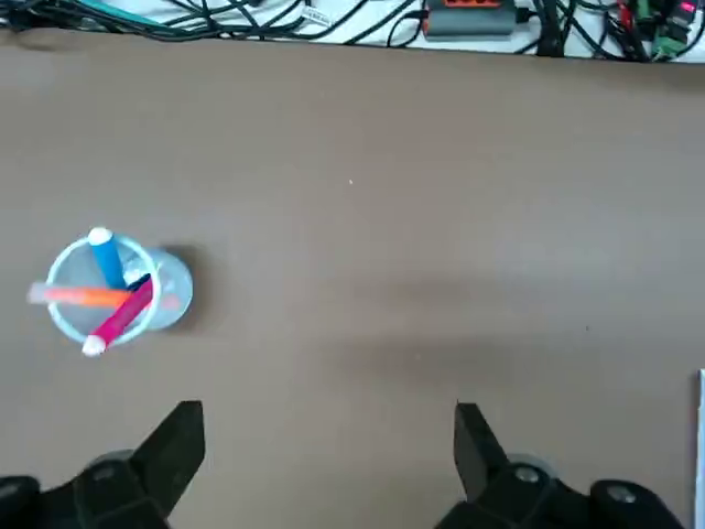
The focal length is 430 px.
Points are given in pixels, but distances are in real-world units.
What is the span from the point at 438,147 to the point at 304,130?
145 millimetres

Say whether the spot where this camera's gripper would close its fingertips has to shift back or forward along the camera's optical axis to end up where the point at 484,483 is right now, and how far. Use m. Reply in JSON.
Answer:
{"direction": "back", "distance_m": 0.052}

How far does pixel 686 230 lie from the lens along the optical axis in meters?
0.477

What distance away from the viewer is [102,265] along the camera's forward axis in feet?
1.133

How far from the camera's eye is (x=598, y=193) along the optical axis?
1.543 ft

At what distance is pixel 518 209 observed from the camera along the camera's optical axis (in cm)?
46.5

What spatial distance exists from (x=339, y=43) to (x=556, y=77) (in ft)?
0.791

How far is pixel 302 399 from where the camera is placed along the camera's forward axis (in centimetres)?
44.7

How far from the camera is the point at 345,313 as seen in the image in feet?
1.481

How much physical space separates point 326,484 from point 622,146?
49.1 centimetres

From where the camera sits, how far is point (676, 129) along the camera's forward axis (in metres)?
0.476

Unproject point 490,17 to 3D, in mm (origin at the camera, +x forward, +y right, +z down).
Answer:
(443, 142, -265)

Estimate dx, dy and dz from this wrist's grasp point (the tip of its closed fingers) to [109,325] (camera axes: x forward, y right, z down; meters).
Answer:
(0.182, -0.186, -0.007)

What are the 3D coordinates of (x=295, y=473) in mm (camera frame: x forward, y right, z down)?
(445, -61, 212)

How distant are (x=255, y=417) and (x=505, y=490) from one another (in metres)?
0.394

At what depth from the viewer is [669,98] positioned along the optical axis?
0.475m

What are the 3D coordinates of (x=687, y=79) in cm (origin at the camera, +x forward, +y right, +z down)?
(47.6, 37.4, -21.4)

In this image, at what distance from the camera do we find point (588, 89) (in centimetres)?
47.0

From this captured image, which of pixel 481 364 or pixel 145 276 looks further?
pixel 481 364

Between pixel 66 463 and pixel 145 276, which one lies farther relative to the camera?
pixel 66 463

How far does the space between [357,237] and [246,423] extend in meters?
0.226

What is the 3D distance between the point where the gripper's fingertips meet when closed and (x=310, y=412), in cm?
31.0

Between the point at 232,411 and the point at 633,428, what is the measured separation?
438 mm

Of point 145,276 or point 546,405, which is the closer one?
point 145,276

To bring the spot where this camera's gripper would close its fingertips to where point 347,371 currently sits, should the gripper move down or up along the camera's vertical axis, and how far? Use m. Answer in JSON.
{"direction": "down", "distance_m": 0.056}
